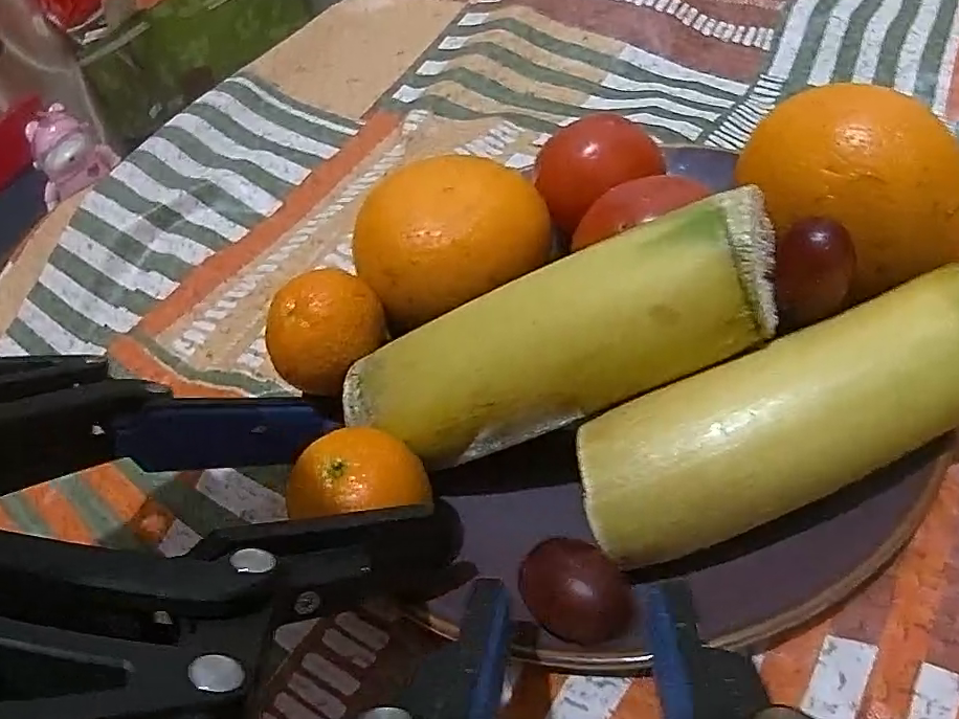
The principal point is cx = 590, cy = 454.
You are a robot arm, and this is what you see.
Q1. What is the position of the small dark red oval grape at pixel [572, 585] in cm, measured from the camera along the axes x right, y up, z backward?
A1. (0.0, -2.8, -13.0)

